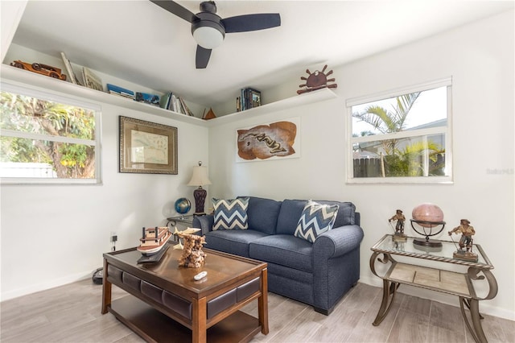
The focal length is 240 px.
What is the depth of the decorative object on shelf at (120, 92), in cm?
301.4
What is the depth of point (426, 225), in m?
1.948
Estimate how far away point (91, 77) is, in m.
2.777
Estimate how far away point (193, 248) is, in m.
1.657
